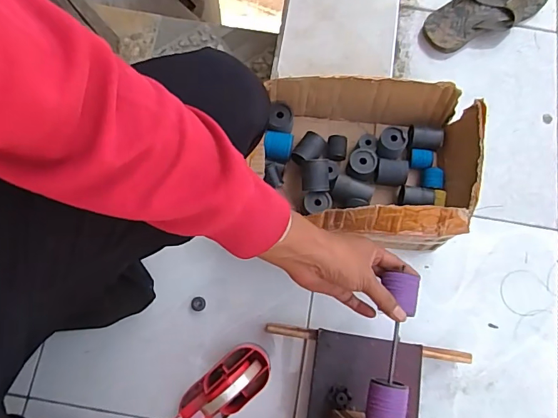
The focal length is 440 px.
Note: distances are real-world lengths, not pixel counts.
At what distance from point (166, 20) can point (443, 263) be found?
0.815 metres

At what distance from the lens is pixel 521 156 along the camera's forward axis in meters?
0.787

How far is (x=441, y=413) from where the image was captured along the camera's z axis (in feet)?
2.230

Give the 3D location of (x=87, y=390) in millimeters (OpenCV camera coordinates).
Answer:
(-290, 274, 668)

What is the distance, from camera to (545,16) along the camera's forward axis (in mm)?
863

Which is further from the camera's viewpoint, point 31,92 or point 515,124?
point 515,124

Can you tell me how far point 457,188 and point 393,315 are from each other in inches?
11.26

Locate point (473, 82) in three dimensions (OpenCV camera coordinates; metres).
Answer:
(0.358, -0.234, 0.814)

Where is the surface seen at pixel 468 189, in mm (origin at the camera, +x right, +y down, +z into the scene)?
(291, -29, 679)

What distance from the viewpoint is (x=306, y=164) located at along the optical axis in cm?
68.9

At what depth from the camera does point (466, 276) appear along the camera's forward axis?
2.388 ft

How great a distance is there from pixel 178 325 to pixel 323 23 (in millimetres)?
575

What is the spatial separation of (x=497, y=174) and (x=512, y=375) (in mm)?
330

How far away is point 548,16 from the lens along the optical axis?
0.862 m

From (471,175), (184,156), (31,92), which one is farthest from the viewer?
(471,175)

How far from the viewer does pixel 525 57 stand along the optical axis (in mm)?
843

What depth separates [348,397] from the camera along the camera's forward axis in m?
0.602

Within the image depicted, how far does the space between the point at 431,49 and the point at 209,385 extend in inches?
27.78

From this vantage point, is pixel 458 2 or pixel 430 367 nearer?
pixel 430 367

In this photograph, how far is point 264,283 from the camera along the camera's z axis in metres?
0.709

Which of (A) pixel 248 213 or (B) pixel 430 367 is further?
(B) pixel 430 367

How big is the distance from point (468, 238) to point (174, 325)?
0.504 m

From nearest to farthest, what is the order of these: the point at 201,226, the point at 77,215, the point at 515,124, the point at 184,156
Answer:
the point at 184,156
the point at 201,226
the point at 77,215
the point at 515,124
